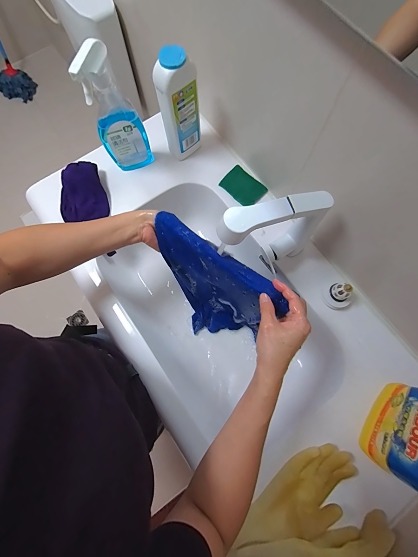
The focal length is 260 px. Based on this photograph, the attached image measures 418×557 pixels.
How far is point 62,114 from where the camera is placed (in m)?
1.849

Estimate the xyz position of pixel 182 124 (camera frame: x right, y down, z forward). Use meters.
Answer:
(-0.056, -0.327, 0.559)

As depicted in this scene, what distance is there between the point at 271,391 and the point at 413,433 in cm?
23.0

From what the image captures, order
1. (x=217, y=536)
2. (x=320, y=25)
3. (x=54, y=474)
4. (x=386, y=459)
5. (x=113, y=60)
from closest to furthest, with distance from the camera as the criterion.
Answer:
1. (x=54, y=474)
2. (x=217, y=536)
3. (x=386, y=459)
4. (x=320, y=25)
5. (x=113, y=60)

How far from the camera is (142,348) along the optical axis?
65.6cm

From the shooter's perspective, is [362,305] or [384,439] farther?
[362,305]

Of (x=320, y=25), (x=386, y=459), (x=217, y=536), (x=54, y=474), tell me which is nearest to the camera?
(x=54, y=474)

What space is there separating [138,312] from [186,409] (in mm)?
260

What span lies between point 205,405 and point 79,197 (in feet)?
1.836

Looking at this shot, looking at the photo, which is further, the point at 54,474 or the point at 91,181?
the point at 91,181

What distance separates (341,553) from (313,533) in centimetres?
4.3

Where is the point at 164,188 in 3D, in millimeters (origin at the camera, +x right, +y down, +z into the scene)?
(-109, -218, 641)

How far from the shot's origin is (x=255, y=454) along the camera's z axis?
0.349 metres

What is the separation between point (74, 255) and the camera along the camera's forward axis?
1.448 feet

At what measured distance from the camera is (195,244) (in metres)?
0.485

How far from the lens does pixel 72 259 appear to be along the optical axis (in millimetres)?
442

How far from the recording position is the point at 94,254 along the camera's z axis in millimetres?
463

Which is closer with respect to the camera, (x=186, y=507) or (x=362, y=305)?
(x=186, y=507)

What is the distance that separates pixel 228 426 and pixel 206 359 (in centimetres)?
28.0

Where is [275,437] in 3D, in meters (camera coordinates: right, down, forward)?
(0.139, 0.329, 0.540)

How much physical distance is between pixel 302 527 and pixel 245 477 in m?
0.213

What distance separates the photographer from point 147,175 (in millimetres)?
653

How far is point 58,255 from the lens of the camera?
42.5 cm
